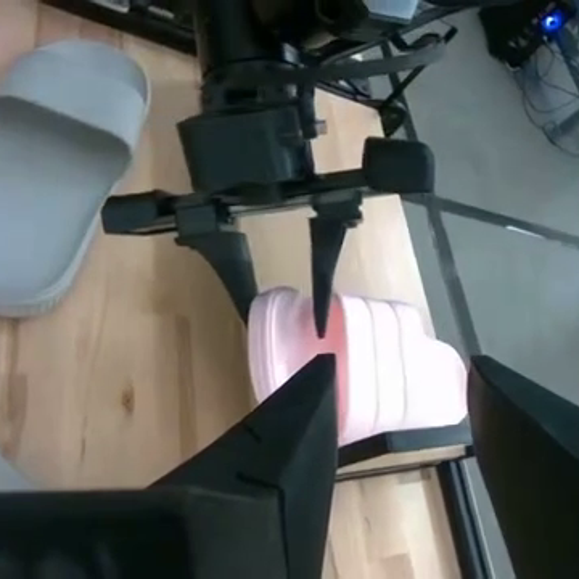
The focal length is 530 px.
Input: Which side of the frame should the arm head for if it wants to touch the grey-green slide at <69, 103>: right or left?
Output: Left
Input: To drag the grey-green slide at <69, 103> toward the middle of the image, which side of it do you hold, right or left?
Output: Right
